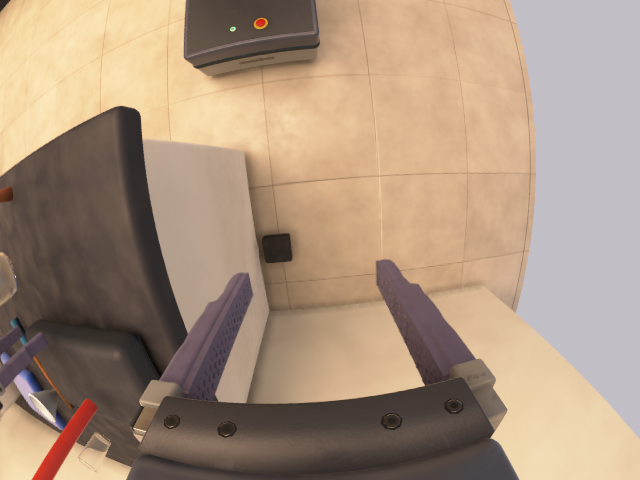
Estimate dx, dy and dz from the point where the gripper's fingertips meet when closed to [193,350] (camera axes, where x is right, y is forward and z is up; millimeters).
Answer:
(-45, -78, -18)

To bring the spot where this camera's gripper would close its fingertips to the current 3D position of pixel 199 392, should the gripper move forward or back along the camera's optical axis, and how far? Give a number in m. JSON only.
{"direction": "back", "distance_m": 0.091}

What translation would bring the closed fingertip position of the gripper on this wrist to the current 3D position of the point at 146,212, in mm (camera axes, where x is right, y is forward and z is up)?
(-175, 65, 53)

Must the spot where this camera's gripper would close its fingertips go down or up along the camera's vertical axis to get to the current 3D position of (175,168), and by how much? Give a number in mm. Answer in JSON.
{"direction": "up", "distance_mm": 169}

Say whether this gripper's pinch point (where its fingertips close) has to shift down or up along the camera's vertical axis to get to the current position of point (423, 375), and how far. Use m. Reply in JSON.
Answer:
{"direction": "down", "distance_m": 0.026}

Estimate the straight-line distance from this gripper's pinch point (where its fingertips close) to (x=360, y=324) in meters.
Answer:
0.994

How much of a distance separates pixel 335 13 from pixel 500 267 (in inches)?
60.44

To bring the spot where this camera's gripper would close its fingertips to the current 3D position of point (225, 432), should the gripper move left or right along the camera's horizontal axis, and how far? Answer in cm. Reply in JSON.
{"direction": "left", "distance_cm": 1.7}

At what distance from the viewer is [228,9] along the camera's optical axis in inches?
24.79

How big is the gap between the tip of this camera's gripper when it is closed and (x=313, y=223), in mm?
971

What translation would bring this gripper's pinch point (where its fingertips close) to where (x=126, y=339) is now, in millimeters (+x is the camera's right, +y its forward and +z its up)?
(-210, 55, -85)

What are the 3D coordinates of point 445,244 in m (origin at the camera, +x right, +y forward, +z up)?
(0.609, 1.179, -0.022)

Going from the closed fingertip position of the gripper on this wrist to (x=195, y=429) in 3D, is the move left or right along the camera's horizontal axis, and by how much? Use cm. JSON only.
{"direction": "left", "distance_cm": 2.5}

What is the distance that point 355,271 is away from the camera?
47.39 inches

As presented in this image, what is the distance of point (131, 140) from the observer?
201mm

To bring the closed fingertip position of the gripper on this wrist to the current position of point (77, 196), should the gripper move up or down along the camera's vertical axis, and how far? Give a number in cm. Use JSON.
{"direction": "up", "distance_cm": 7.2}

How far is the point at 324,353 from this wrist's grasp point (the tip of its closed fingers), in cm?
86.0

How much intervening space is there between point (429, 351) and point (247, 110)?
112.5 cm

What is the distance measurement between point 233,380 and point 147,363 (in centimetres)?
46.5

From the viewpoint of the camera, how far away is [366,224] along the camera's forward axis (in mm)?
1140
